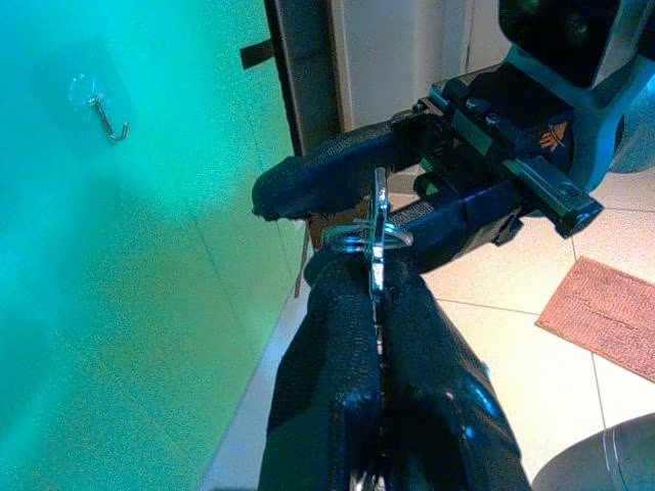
Farther one, the point at (636, 24) or the point at (638, 353)? Use a full sentence. -> Between the point at (636, 24) and the point at (638, 353), the one lying at greater depth is the point at (638, 353).
Farther one, the point at (620, 26) or the point at (588, 354)? Use a full sentence. -> Between the point at (620, 26) and the point at (588, 354), the one lying at greater depth is the point at (588, 354).
Farther one, the point at (421, 393) or the point at (284, 203)? Use a full sentence. -> Between the point at (421, 393) and the point at (284, 203), the one lying at greater depth is the point at (284, 203).
At what distance from the camera does the point at (337, 16) appear? Use a full sentence. -> Along the camera's viewing axis, the point at (337, 16) is 831 mm out.
Between the point at (588, 354) and the point at (421, 393), what's the distance? Use a full sentence. -> The segment joining the point at (588, 354) and the point at (421, 393) has a length of 1086 mm.
The point at (284, 203) from the point at (638, 353), distance? Use a full sentence. -> In the real scene, the point at (284, 203) and the point at (638, 353) are separated by 1121 mm, point to point.
What's the as-the-crow-flies distance from the point at (620, 26) to the point at (337, 16)? Use a full sentence. -> Measured in 3D, the distance from the point at (620, 26) to the point at (337, 16) is 840 mm.
